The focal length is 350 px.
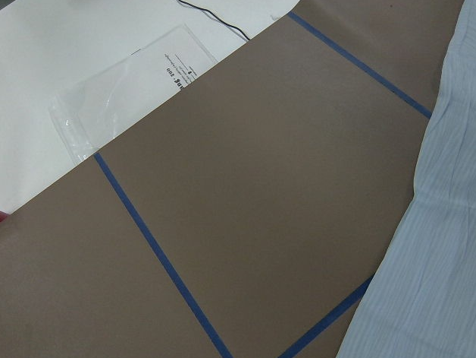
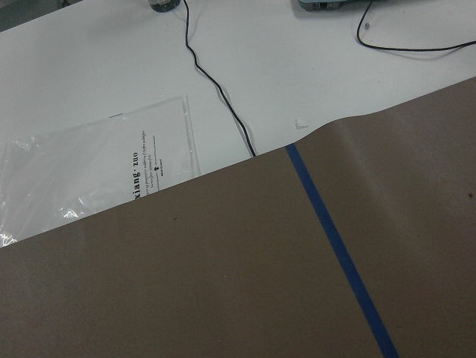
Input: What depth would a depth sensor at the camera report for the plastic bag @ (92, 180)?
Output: approx. 53.3 cm
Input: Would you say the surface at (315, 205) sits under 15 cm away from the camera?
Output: no
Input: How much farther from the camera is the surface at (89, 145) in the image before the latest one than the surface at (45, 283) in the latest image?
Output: 35.6 cm
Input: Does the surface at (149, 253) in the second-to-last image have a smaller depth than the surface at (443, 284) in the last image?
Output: no
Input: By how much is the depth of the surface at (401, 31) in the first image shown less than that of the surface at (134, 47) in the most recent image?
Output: 14.4 cm
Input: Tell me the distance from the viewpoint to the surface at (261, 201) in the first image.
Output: approx. 47.7 cm
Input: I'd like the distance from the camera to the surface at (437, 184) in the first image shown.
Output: approx. 44.1 cm
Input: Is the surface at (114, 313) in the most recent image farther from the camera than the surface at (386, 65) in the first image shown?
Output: no
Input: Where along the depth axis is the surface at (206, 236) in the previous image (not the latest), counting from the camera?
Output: approx. 47.0 cm
